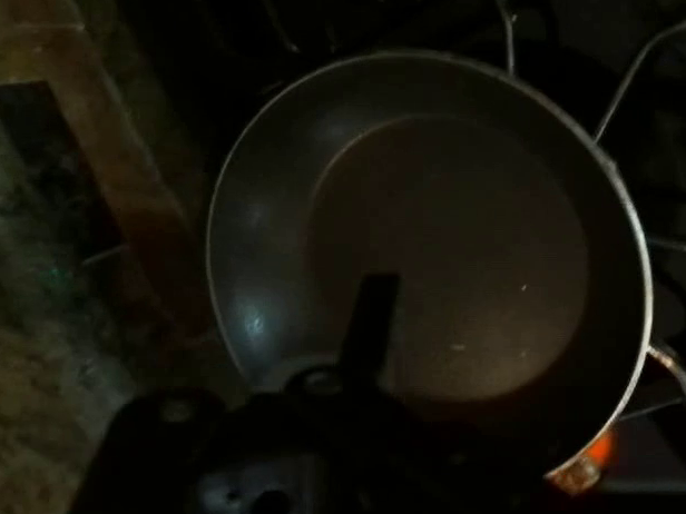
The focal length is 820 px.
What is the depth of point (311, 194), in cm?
39.9
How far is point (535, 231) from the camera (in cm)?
36.7
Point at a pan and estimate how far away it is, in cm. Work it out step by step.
Location: (448, 239)
Opposite edges: (216, 179), (652, 311)
Apparent size = √((652 - 216)² + (311 - 179)²) = 456 px
Actual size ≈ 20.2 cm
Distance from the camera = focal length · actual size / apparent size = 820 · 20.2 / 456 = 36.3 cm
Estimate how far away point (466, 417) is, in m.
0.40
